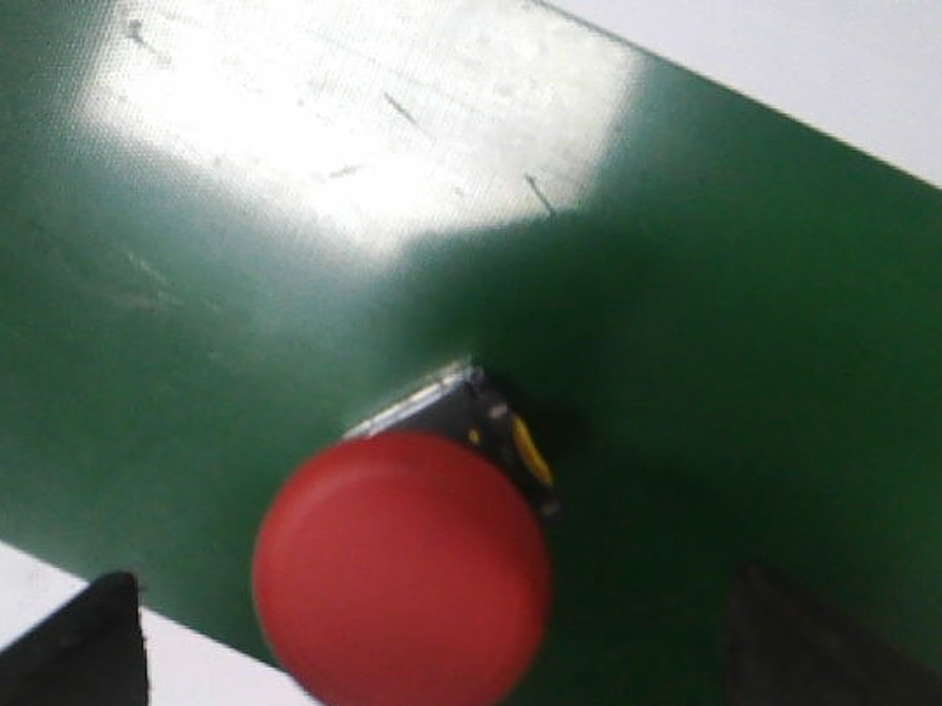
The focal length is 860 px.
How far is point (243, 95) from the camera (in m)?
0.173
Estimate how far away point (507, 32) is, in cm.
16.8
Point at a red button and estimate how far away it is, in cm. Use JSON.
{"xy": [399, 575], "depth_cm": 11.9}
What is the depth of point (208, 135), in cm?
17.4
